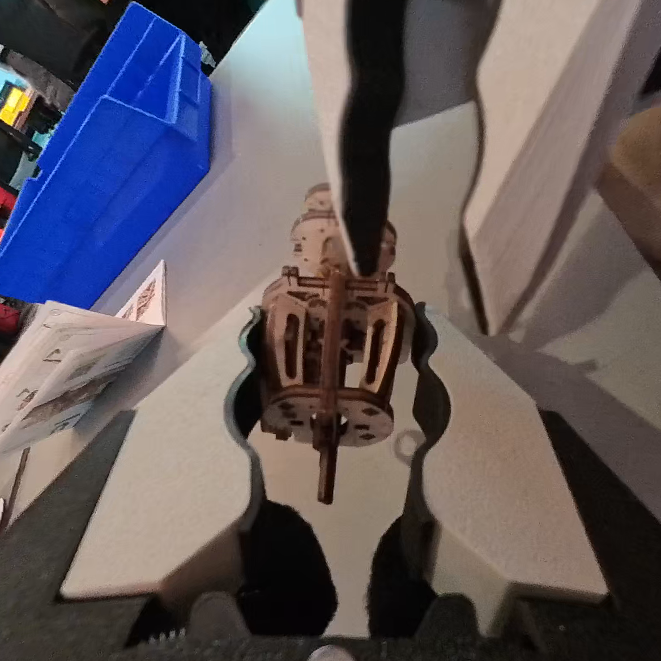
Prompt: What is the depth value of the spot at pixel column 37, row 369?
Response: 0.326 m.

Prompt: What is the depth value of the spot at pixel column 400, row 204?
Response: 0.232 m.

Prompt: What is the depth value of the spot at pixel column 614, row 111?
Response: 0.074 m.

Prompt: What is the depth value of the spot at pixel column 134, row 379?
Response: 0.379 m.

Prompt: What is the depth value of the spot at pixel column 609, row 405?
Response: 0.129 m.

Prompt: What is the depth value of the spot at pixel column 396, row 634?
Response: 0.143 m.

